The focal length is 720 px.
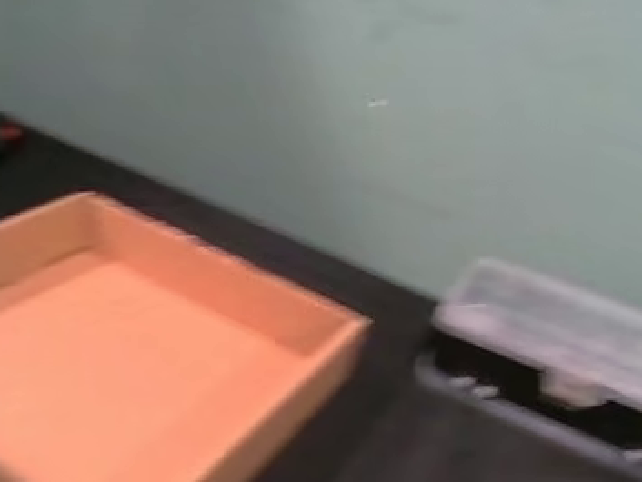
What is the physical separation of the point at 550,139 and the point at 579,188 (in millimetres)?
54

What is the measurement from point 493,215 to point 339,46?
23.7 cm

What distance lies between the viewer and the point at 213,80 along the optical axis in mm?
865

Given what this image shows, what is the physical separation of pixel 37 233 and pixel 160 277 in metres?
0.08

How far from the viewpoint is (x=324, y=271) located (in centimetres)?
51.2

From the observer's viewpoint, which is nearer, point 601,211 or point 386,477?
point 386,477

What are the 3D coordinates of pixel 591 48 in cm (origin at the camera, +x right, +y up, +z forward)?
(23.1, 16.5, 67.7)

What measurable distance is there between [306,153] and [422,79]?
0.16 metres

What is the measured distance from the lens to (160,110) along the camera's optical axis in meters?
0.92

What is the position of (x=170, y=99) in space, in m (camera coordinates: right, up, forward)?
(-0.190, 0.177, 0.904)

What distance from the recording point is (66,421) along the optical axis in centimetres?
31.8

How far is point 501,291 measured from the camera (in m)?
0.43

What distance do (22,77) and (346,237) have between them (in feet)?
1.78

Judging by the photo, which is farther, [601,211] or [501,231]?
[501,231]

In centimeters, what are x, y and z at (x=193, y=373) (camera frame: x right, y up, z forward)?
(-6.8, -7.1, 37.3)

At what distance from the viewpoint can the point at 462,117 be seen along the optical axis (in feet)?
2.44

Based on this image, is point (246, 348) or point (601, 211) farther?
point (601, 211)

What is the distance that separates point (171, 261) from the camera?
43.3 centimetres

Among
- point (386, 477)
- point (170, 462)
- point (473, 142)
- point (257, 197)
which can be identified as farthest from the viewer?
point (257, 197)

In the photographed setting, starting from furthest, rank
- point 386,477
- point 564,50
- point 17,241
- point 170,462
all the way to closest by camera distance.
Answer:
1. point 564,50
2. point 17,241
3. point 386,477
4. point 170,462

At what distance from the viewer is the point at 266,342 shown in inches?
16.41

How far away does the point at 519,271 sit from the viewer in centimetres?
46.2

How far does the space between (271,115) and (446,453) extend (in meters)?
0.55
